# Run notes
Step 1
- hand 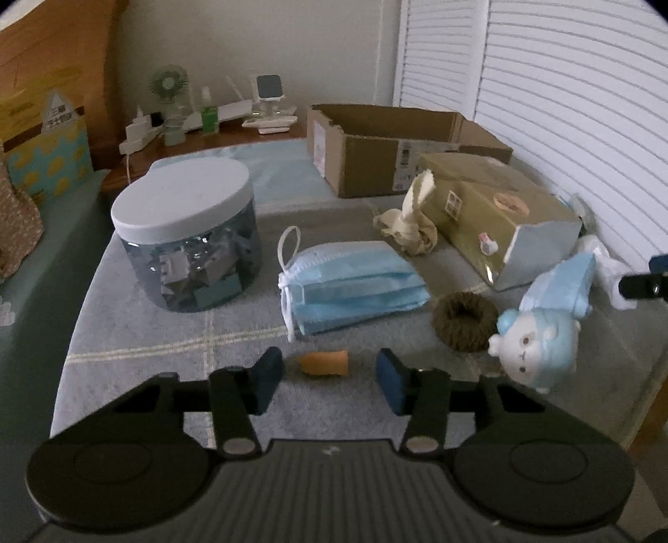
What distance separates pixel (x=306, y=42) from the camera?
74.9 cm
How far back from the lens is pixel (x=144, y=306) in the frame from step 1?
19.3 cm
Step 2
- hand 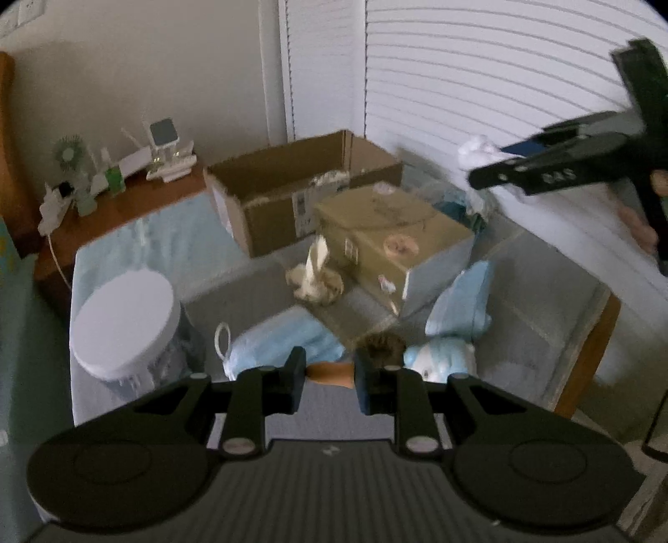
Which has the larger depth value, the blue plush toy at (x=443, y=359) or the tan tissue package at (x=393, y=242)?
the tan tissue package
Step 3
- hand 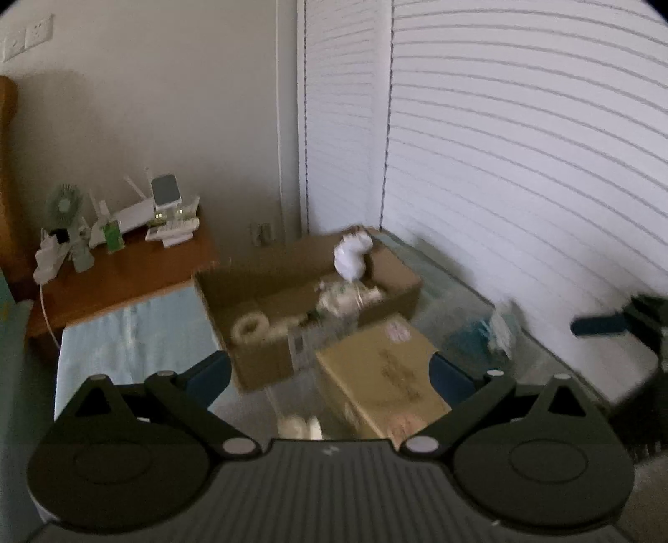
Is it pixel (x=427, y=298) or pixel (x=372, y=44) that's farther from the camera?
pixel (x=372, y=44)
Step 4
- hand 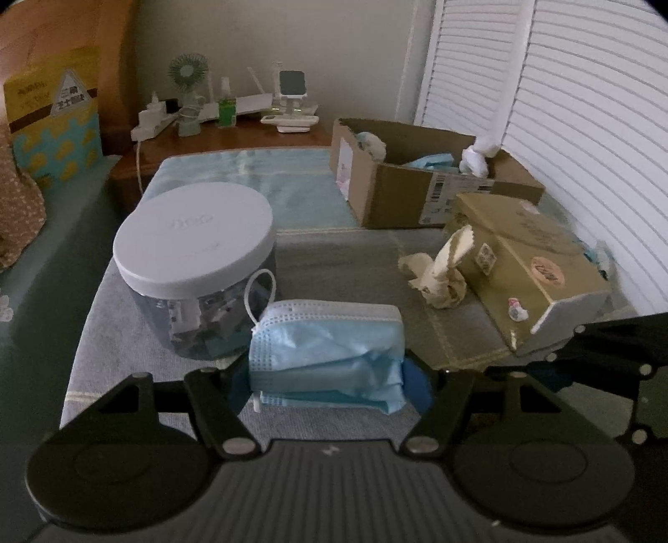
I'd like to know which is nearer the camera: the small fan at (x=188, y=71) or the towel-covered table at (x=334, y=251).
the towel-covered table
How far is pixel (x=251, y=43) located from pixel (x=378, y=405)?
95.1 cm
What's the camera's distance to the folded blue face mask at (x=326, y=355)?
13.0 cm
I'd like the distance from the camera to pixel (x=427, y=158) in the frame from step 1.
25.7 cm
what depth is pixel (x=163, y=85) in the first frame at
55.7 cm
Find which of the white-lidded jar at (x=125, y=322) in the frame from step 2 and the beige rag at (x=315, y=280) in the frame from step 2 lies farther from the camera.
the beige rag
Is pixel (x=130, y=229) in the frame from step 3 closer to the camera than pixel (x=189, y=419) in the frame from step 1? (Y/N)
N
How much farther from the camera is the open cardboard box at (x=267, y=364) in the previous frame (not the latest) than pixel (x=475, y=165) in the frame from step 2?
5.0 cm
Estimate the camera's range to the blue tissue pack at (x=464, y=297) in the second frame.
24.2 cm
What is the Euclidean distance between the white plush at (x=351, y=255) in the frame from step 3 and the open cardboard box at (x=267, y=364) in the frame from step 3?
17.8 cm
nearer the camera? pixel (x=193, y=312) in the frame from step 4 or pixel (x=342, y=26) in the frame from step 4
pixel (x=193, y=312) in the frame from step 4
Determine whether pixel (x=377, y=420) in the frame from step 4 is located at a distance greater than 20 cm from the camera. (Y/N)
N
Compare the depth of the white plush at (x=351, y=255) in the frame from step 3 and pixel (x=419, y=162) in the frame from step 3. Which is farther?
pixel (x=419, y=162) in the frame from step 3
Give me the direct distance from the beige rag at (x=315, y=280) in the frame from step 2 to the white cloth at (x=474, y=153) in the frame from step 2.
17.5 cm
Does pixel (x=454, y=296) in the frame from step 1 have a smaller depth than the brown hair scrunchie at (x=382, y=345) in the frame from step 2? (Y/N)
Y
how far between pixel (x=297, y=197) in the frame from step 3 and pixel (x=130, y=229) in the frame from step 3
55.1 cm
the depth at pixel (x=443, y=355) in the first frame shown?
17.1 cm
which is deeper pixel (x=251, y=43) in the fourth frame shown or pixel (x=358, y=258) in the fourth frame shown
pixel (x=251, y=43) in the fourth frame shown
